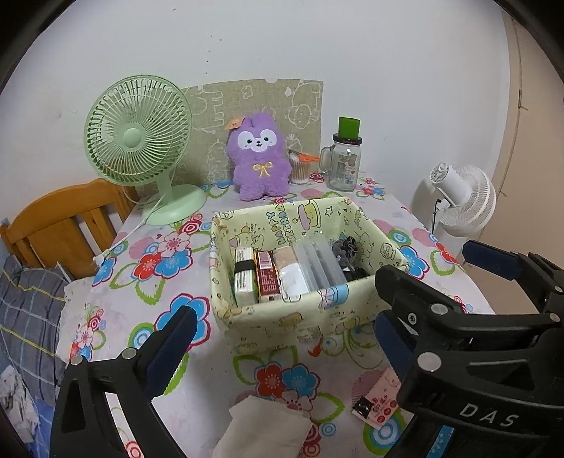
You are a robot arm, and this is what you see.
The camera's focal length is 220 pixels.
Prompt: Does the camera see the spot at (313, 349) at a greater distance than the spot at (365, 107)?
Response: Nope.

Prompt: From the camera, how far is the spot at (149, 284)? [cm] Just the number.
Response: 29.6

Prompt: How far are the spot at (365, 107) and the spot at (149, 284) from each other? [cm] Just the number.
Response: 69.5

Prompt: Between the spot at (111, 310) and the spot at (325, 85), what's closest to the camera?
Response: spot at (111, 310)

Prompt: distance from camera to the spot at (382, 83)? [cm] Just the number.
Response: 46.7

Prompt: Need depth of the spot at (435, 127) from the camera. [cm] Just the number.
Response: 57.8

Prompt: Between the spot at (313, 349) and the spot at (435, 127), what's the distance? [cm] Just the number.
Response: 85.7

